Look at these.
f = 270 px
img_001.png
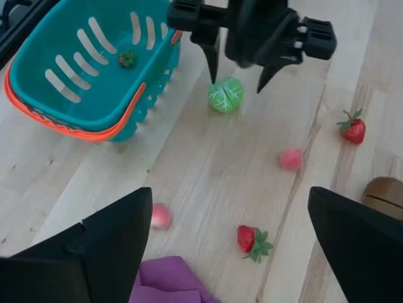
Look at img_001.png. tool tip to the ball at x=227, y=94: 11.2 in.
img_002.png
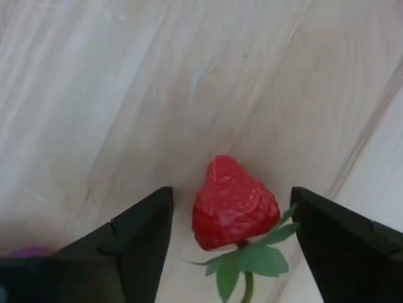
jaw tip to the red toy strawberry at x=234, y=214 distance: 0.9 in.
